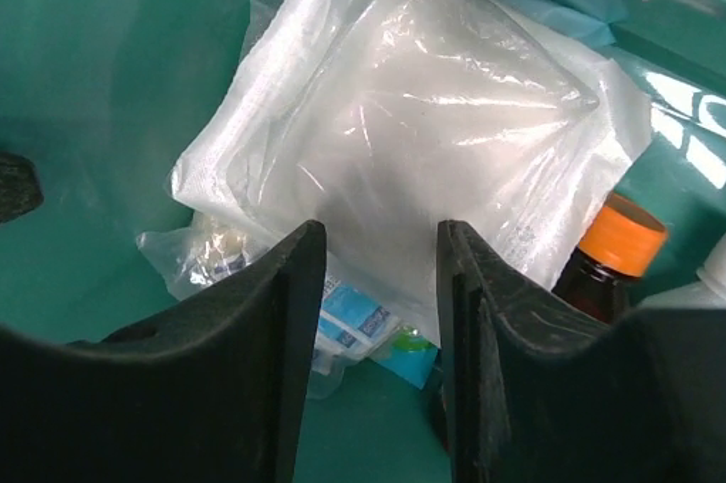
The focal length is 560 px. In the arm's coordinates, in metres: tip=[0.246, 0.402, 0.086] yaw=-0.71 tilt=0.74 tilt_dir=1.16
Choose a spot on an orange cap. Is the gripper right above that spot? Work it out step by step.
Orange cap: pixel (625, 236)
Spot straight below the gripper: (379, 230)
Gap right in the image ≈ 0.066 m
Gap up in the image ≈ -0.006 m
Image right, in the arm's axes = (cos(yaw), sin(yaw)) = (cos(-0.71), sin(-0.71)) = (0.758, -0.652)
Image up, in the arm's axes = (-sin(yaw), cos(yaw)) = (0.652, 0.758)
Move = gap right × image right + gap up × image up = 0.066 × (0.758, -0.652) + (-0.006) × (0.652, 0.758) = (0.046, -0.048) m
Goal = tip + move = (0.246, 0.402) + (0.046, -0.048) = (0.292, 0.354) m
Length of the move = √(0.046² + (-0.048)²) = 0.066 m
Lined up (within 0.02 m)? 0.066 ≥ 0.02, so no
